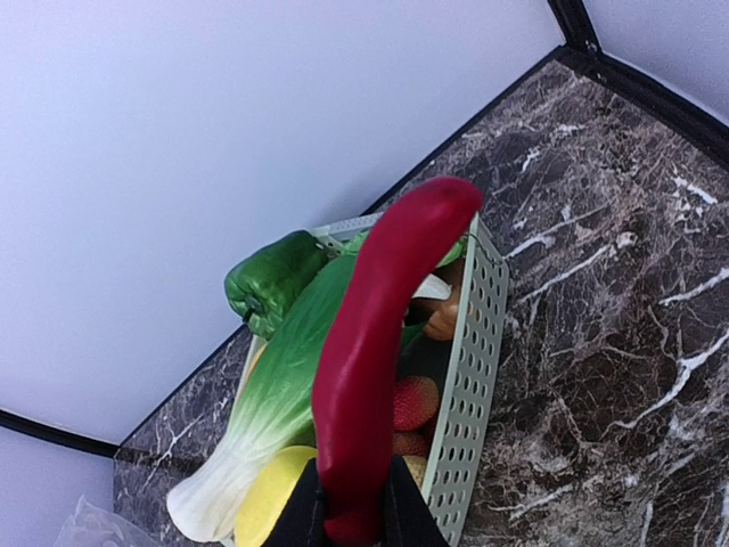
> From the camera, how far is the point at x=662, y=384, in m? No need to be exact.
0.18 m.
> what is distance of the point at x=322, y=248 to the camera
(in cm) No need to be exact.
34 cm.
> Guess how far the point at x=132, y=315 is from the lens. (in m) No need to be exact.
0.51 m.
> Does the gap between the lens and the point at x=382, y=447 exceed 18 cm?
No.
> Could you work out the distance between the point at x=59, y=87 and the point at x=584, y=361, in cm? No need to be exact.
51 cm.
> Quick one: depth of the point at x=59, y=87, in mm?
280 mm.
